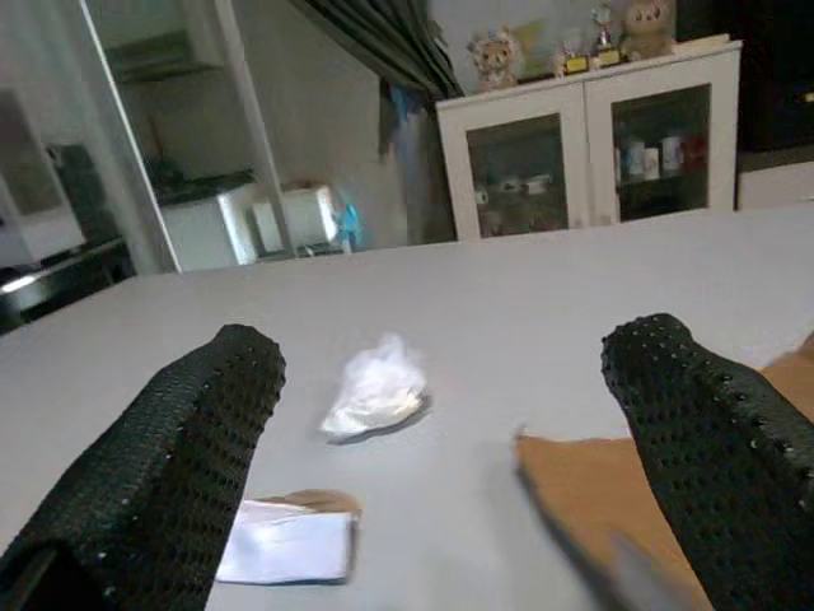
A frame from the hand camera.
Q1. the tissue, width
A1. 4.5 centimeters

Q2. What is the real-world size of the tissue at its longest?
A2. 6.9 centimeters

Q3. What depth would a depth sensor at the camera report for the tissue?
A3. 29.1 centimeters

